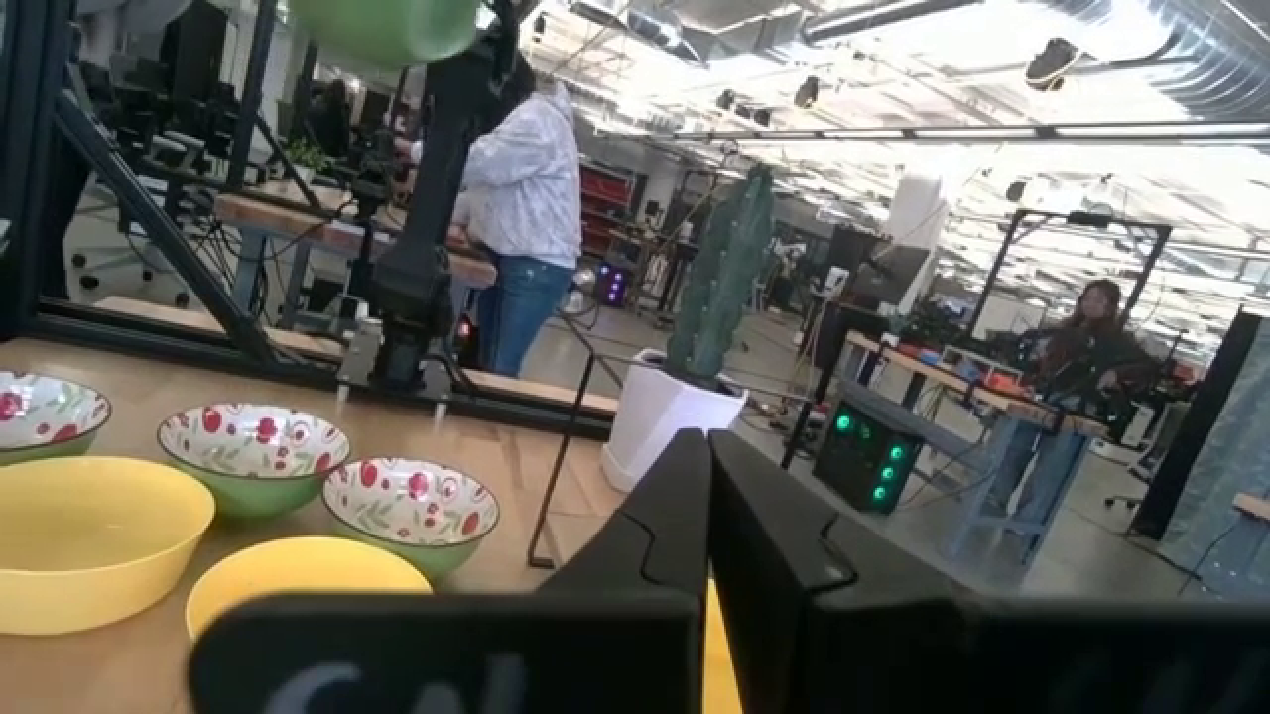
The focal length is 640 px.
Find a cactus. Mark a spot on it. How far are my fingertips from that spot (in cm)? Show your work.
Where the fingertips would meet: at (695, 458), depth ≈ 10.9 cm
Cactus: at (739, 235), depth ≈ 61.8 cm
Forward = object depth - fingertip depth = 61.8 - 10.9 = 50.9 cm
Right of the fingertips ≈ 9.2 cm
Down from the fingertips ≈ -12.9 cm
Total distance = sqrt(forward^2 + right^2 + down^2) = sqrt(50.9^2 + 9.2^2 + (-12.9)^2) = 53.3 cm
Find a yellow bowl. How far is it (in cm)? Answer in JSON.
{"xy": [104, 516], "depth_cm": 39.6}
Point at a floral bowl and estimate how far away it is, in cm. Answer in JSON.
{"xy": [54, 413], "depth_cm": 43.6}
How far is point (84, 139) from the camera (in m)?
0.570
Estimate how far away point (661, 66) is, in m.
4.463
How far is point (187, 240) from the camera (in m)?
0.639
